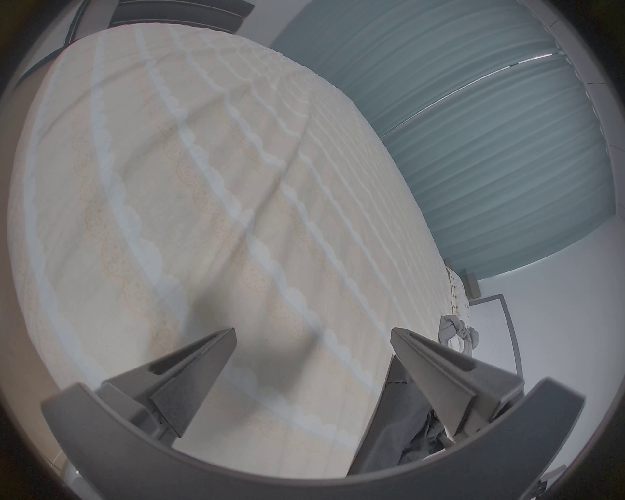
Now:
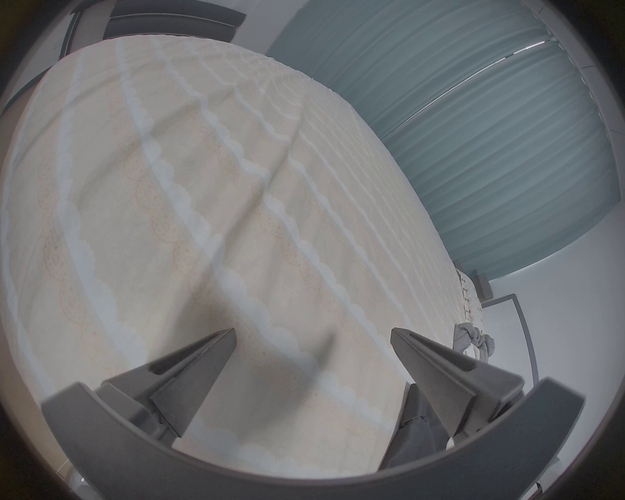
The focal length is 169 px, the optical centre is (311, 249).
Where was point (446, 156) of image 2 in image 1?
[442, 157]
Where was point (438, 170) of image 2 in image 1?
[433, 170]
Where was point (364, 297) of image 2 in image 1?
[358, 274]
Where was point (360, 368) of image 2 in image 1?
[354, 333]
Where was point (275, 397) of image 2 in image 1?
[288, 345]
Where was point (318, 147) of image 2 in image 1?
[322, 143]
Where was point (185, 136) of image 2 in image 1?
[214, 127]
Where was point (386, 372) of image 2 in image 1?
[377, 341]
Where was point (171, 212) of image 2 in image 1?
[208, 189]
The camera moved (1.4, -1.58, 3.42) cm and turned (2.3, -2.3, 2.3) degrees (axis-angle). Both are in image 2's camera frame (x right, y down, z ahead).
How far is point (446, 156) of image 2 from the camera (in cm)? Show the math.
Same point in image 1: (442, 157)
Lens distortion: too large to triangulate
Estimated depth ≈ 100.4 cm
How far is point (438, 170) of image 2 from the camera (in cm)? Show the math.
Same point in image 1: (433, 170)
Lens distortion: too large to triangulate
Estimated depth ≈ 108.9 cm
